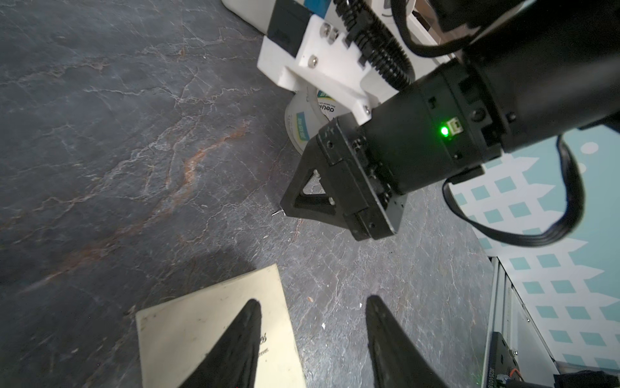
- Of the surface at (550,93) and the surface at (422,100), which one is farther from the camera? Format: JSON
- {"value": "surface at (422,100)"}
- If I'm looking through this camera, how far away is the surface at (158,195)? Use mm. Format: JSON
- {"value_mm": 156}
- Under 30mm from the camera, the surface at (380,354)? Format: JSON
- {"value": false}
- Less than 700mm between the lens and the surface at (394,264)? Format: JSON
- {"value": true}
- From where this photo was taken, how far away is the surface at (345,246)? Use mm. Format: JSON
- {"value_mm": 249}
